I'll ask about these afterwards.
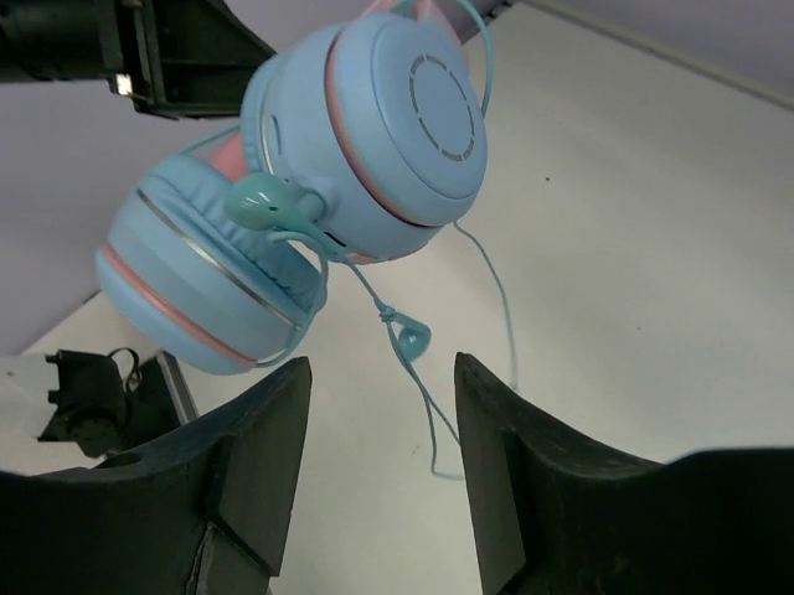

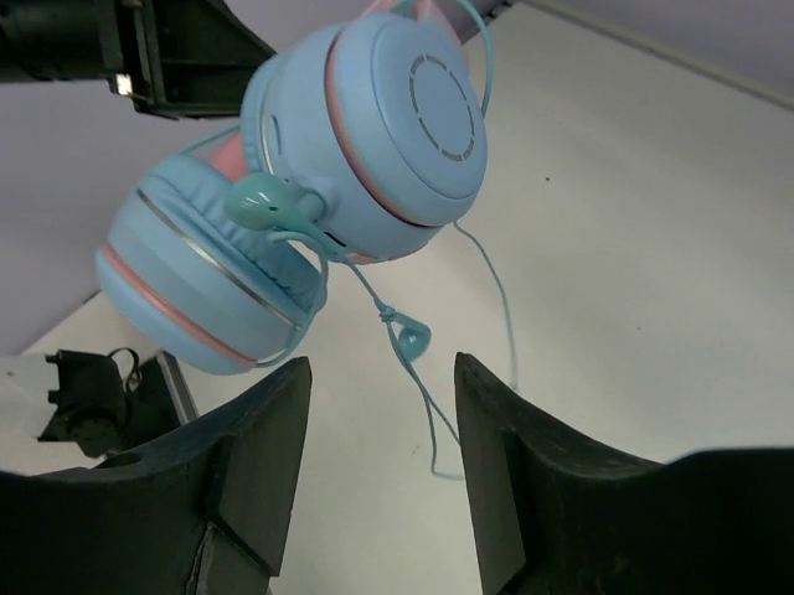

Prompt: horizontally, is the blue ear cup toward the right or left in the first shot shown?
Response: left

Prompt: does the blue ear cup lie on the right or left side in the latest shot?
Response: left

